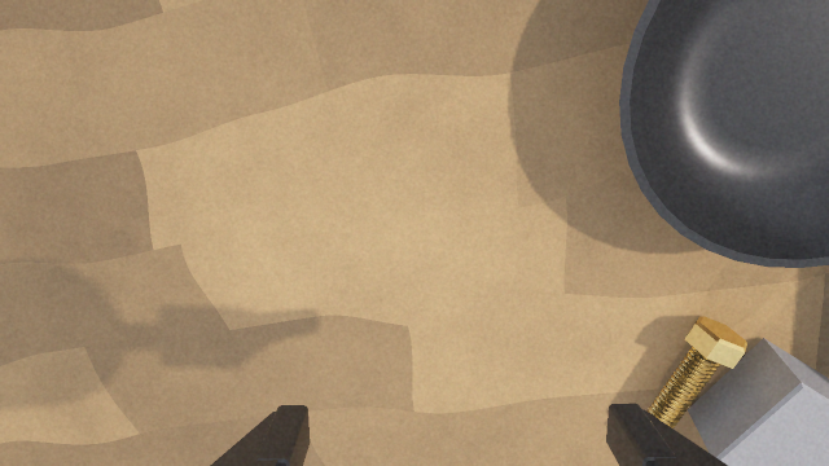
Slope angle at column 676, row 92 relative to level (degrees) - 26 deg
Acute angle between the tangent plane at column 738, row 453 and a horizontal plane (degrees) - 1 deg
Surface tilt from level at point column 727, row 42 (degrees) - 0 deg
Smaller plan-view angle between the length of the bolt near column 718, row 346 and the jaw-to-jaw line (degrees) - 69 deg
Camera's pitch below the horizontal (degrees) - 67 deg
